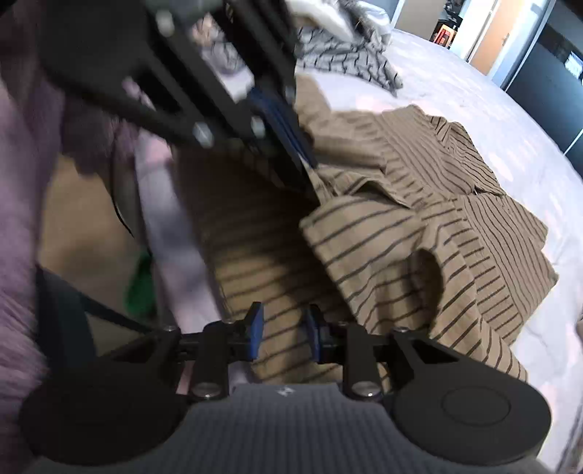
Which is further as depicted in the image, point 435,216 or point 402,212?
point 435,216

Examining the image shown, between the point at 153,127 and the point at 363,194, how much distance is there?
0.114m

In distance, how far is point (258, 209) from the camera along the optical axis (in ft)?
0.627

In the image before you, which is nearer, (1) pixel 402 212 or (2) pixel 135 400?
(2) pixel 135 400

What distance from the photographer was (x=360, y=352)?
0.253 feet

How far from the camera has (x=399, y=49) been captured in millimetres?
657

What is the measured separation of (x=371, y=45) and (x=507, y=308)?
0.563 meters

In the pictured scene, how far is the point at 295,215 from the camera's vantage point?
190mm

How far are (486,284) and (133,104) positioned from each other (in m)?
0.274

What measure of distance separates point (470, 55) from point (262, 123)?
381.4 centimetres

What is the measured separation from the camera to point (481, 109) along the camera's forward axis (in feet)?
1.778

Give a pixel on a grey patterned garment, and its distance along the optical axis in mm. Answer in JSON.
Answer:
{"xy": [346, 62], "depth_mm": 407}

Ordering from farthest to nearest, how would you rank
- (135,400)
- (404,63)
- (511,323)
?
(404,63) > (511,323) > (135,400)

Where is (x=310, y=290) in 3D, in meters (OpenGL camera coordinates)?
(0.014, -0.028, -0.172)

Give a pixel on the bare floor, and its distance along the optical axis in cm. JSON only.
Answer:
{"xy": [80, 219], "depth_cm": 69.9}

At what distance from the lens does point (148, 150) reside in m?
0.247

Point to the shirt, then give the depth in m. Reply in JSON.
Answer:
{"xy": [456, 204], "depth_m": 0.229}

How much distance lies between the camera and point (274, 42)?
0.100 metres

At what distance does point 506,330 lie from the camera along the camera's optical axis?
18.0cm

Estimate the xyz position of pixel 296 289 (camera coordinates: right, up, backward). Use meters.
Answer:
(0.005, -0.027, -0.172)
